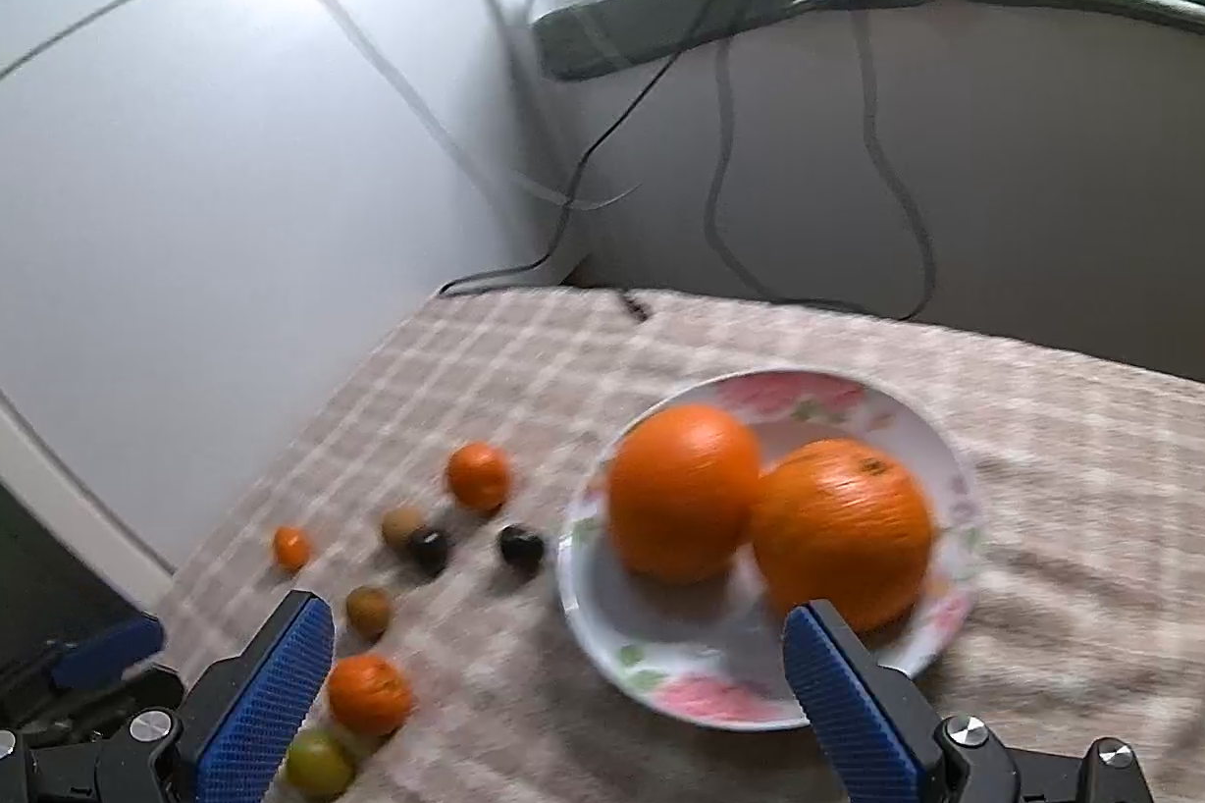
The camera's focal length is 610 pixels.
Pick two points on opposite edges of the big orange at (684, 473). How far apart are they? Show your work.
Physical size ≈ 7.2 cm
Edges: (657, 578), (703, 406)
Apparent size = √((703 − 657)² + (578 − 406)²) = 178 px
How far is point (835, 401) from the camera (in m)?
0.268
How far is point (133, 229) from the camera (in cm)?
35.5
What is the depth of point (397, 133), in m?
0.523
